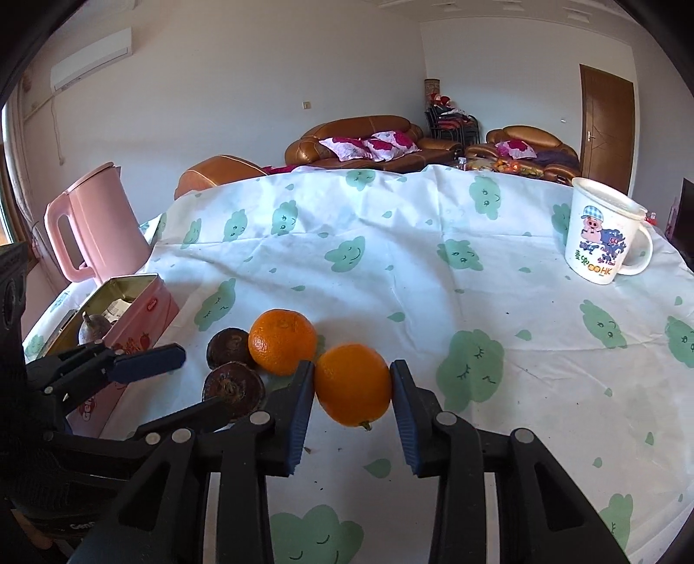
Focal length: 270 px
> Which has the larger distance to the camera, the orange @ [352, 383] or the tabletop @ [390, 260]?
the tabletop
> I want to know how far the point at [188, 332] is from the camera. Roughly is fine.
22 centimeters
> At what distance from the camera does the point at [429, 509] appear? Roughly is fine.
10 centimeters
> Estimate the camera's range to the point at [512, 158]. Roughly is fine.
237 centimeters
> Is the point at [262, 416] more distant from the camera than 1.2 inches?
yes
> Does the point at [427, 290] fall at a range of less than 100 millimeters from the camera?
no
